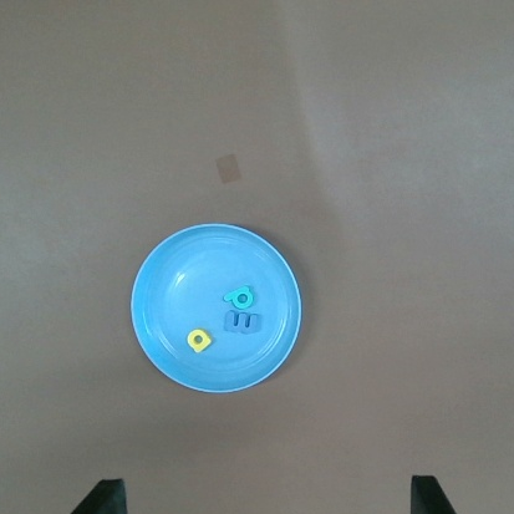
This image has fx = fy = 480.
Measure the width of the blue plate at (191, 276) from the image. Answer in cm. The width across the blue plate at (191, 276) works out to 19.6 centimeters.
